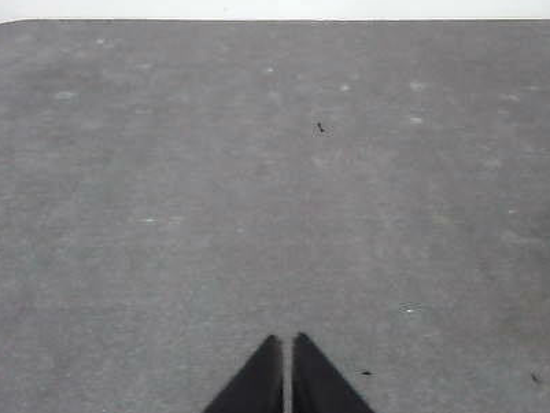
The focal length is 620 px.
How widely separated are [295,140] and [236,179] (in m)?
0.068

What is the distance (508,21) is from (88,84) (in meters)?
0.461

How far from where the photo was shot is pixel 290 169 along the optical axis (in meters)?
0.417

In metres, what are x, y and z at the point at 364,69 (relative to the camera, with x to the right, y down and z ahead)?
(0.082, -0.127, 0.573)

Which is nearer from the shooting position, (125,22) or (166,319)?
(166,319)

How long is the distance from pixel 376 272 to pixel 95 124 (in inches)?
10.06

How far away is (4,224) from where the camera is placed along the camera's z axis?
14.25 inches

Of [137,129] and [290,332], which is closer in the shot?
[290,332]

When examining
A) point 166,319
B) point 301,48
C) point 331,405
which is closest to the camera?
point 331,405

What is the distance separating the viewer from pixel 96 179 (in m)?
0.404

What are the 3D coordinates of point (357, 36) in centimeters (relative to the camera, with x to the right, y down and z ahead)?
(8.6, -17.8, 65.0)

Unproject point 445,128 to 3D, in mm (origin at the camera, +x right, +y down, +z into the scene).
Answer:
(129, -60, 471)

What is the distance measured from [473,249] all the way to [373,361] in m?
0.106

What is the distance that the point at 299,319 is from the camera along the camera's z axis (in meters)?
0.298

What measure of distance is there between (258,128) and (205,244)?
0.486 feet

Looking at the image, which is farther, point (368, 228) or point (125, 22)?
point (125, 22)

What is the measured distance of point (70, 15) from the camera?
2.240 ft

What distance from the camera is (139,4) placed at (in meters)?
0.678

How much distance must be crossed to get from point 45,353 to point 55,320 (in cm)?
2.1

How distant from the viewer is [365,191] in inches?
15.52

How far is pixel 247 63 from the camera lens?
1.907 ft

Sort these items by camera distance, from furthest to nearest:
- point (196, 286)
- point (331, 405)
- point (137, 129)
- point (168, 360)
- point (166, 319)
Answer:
point (137, 129)
point (196, 286)
point (166, 319)
point (168, 360)
point (331, 405)

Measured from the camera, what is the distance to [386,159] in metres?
0.429
